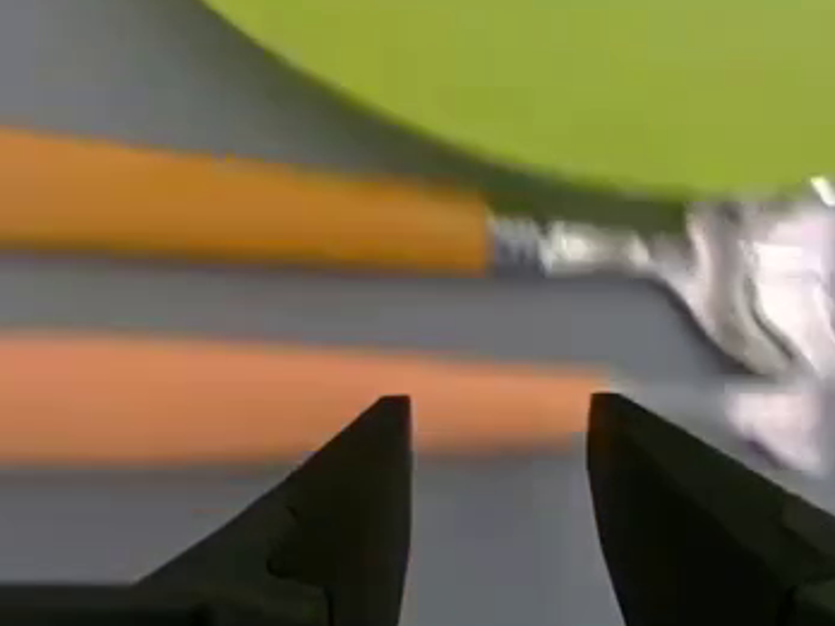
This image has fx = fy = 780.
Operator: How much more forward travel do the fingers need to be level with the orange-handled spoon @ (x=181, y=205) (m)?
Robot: That'd be 0.027 m.
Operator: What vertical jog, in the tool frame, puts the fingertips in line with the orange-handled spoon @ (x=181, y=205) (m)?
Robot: It's 0.025 m up in the gripper's frame.
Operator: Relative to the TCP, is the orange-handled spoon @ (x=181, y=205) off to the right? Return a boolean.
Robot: false
